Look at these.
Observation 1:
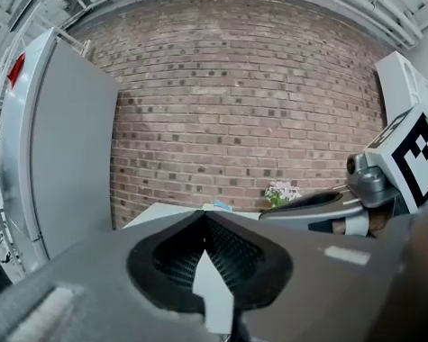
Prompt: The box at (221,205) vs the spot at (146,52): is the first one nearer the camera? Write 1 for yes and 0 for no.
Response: 1

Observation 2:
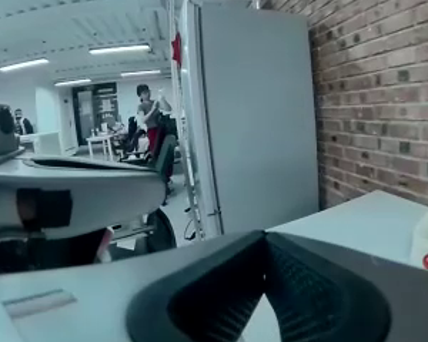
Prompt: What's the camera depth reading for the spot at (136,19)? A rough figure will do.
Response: 119 in.

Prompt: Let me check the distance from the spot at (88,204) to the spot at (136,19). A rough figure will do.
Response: 158 in.

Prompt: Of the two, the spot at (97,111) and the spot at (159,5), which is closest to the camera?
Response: The spot at (159,5).

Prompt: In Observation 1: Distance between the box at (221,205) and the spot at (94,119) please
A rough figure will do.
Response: 29 in.

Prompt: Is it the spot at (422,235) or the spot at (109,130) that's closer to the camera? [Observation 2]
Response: The spot at (422,235).

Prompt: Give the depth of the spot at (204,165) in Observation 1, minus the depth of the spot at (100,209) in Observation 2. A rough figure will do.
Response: 25 in.

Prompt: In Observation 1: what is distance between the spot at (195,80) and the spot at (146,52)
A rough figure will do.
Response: 18 in.

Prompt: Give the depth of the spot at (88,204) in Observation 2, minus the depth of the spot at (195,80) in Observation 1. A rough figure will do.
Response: -22 in.

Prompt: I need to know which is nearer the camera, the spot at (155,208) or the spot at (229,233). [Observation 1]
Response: The spot at (229,233).

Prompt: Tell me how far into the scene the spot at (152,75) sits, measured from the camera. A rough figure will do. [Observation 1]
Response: 27 in.

